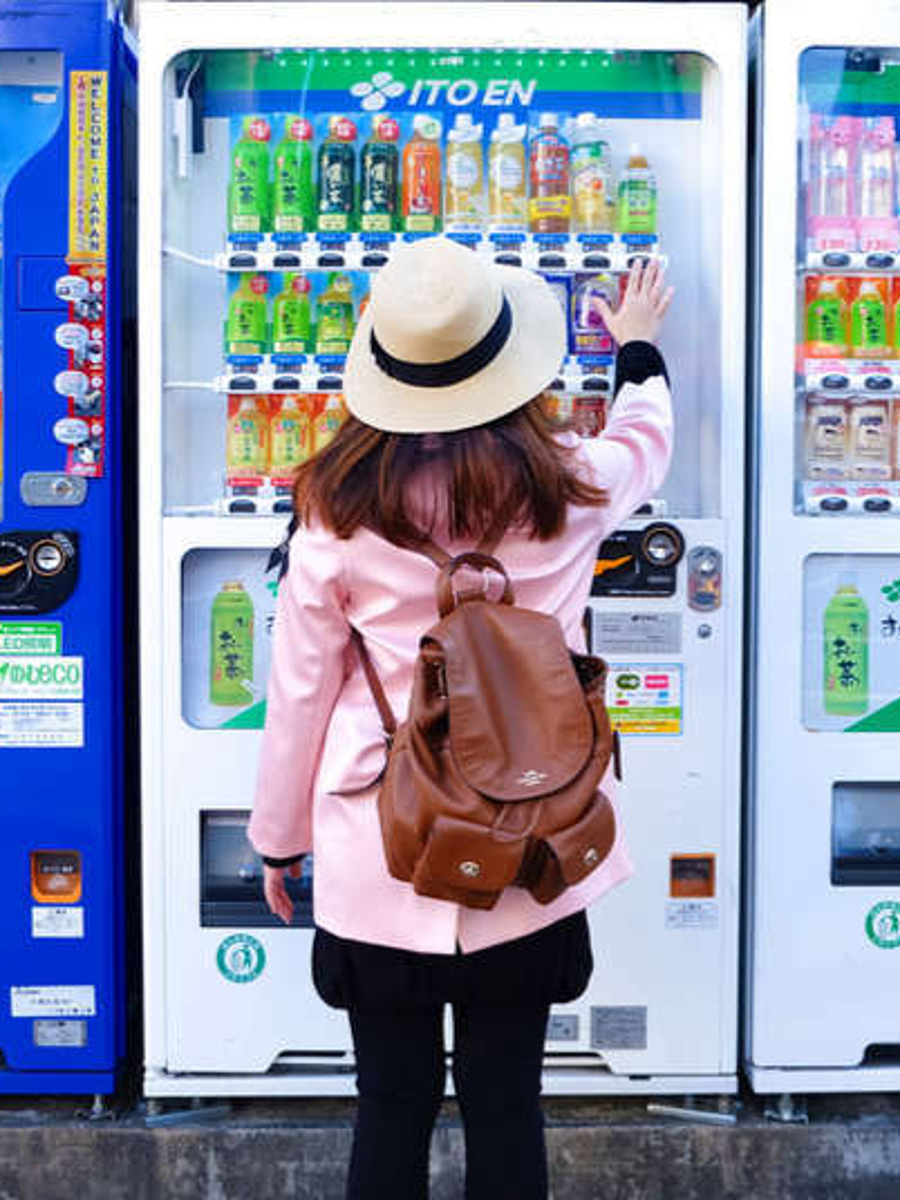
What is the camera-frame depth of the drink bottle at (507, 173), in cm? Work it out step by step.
Edge pixels: (506, 113), (508, 232)
Real size across the view ≈ 27.0 cm
Size in the image = √((508 - 506)² + (232 - 113)²) = 119 px
Focal length ≈ 1440 px
Depth = focal length × real size / size in the image = 1440 × 27.0 / 119 = 326.7 cm
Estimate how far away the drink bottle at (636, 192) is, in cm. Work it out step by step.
Edge pixels: (636, 147), (636, 237)
Real size across the view ≈ 19.9 cm
Size in the image = 237 - 147 = 90 px
Depth = focal length × real size / size in the image = 1440 × 19.9 / 90 = 318.4 cm
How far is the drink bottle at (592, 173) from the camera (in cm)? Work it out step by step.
Edge pixels: (590, 113), (593, 234)
Real size across the view ≈ 27.4 cm
Size in the image = √((593 - 590)² + (234 - 113)²) = 121 px
Depth = focal length × real size / size in the image = 1440 × 27.4 / 121 = 326.1 cm
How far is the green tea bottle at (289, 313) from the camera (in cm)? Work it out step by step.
Edge pixels: (293, 272), (291, 354)
Real size across the view ≈ 18.4 cm
Size in the image = √((293 - 291)² + (354 - 272)²) = 82 px
Depth = focal length × real size / size in the image = 1440 × 18.4 / 82 = 323.1 cm
